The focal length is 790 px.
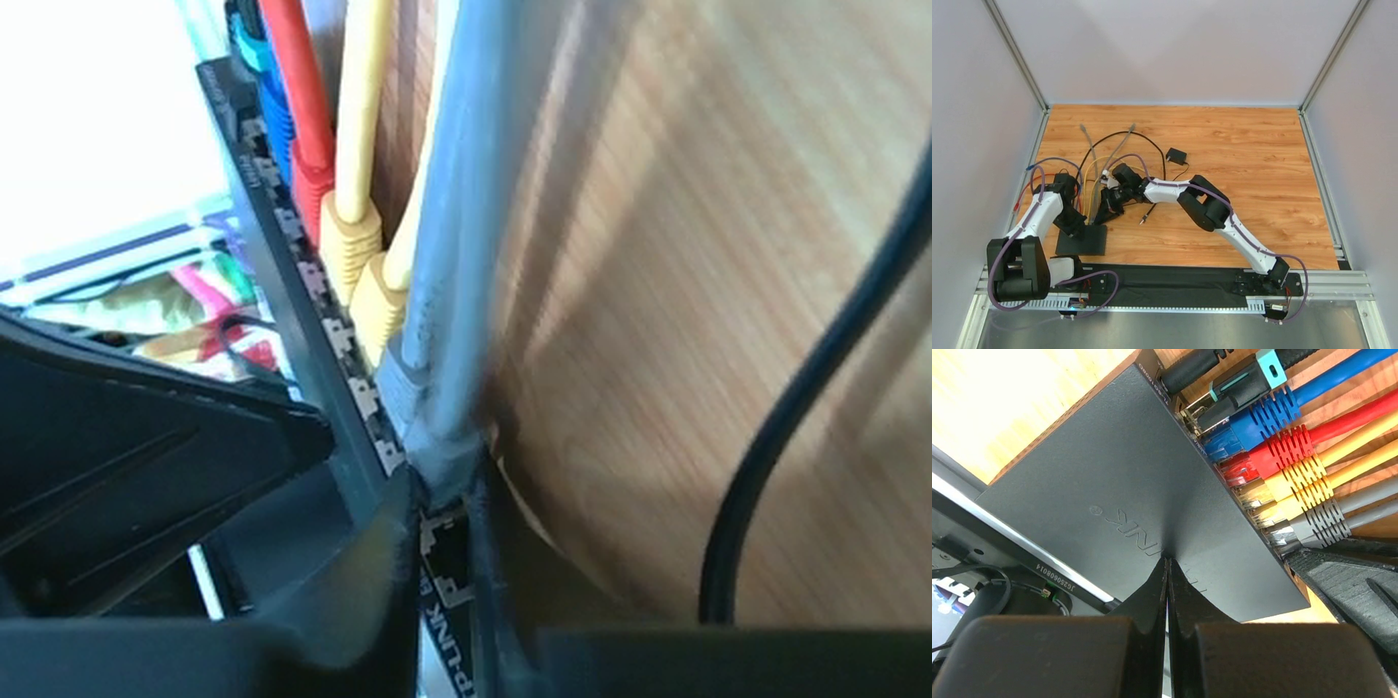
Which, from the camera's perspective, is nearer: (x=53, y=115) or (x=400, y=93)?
(x=400, y=93)

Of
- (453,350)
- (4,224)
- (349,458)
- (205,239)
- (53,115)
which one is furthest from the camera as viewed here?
(205,239)

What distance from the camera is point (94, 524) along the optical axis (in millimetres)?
174

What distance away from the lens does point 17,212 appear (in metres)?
0.551

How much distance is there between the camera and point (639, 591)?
0.107 metres

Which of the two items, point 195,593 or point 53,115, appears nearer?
point 195,593

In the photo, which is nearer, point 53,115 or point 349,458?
point 349,458

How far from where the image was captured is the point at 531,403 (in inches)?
4.82

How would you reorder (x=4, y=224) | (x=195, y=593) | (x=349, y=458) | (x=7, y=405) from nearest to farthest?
(x=7, y=405)
(x=349, y=458)
(x=195, y=593)
(x=4, y=224)

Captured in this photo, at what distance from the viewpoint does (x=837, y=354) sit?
52 mm

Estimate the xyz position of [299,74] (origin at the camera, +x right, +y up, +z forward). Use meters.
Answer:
(-0.027, 0.044, 0.127)

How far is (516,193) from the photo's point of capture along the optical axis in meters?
0.097

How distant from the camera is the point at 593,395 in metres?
0.098

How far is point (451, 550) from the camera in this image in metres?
0.147

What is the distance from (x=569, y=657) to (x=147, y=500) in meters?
0.168

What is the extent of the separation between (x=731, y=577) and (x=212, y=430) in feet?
0.459

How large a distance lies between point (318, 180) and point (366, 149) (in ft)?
0.065

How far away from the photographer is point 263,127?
17.6 centimetres

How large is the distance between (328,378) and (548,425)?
7.1 cm

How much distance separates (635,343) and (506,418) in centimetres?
5.9

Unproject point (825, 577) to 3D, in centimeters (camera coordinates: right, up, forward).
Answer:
(3.0, -1.9, 6.5)

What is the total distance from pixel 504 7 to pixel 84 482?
0.479ft

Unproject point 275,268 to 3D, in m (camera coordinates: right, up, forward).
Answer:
(-0.044, 0.018, 0.181)
